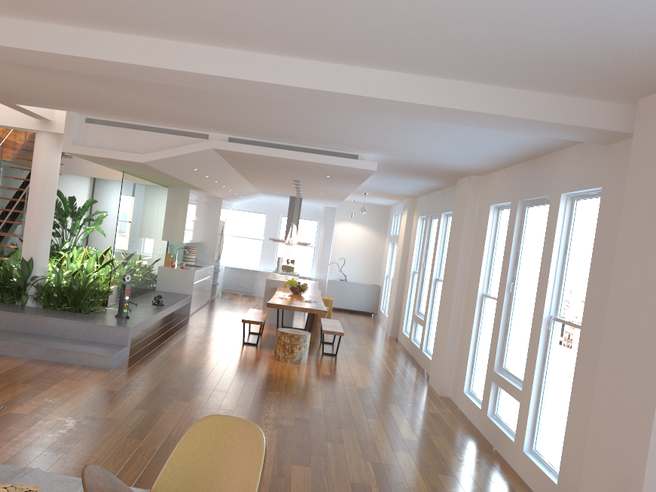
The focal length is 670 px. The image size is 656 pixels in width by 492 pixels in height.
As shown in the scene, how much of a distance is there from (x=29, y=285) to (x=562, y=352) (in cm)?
642

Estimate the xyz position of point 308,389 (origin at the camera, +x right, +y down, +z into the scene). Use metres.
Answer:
(-0.22, 1.62, 7.53)

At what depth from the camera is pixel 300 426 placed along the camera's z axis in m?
6.03

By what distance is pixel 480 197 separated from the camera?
26.3ft

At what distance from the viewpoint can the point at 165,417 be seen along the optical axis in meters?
5.70

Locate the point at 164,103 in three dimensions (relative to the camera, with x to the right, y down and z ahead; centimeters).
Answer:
(-144, -125, 589)

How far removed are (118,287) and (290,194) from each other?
16.5 feet

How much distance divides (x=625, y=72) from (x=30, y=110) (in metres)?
6.41

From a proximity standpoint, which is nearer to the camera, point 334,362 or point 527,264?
point 527,264

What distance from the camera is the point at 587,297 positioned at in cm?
469

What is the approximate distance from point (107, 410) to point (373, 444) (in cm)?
233

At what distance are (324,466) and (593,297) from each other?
231 centimetres

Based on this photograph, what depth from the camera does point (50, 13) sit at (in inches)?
153

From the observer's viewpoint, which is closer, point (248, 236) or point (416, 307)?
point (416, 307)

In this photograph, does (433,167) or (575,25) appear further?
(433,167)

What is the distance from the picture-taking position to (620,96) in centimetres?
407

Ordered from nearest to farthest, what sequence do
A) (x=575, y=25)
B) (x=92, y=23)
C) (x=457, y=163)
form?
(x=575, y=25), (x=92, y=23), (x=457, y=163)

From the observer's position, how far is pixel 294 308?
31.0 feet

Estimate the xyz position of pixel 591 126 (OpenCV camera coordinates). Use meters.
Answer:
(1.64, -0.74, 4.23)

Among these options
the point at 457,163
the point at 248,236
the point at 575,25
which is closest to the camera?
the point at 575,25

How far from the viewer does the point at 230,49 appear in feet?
13.6

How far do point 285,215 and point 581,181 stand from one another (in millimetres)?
12488

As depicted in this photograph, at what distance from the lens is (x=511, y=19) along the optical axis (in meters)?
3.02
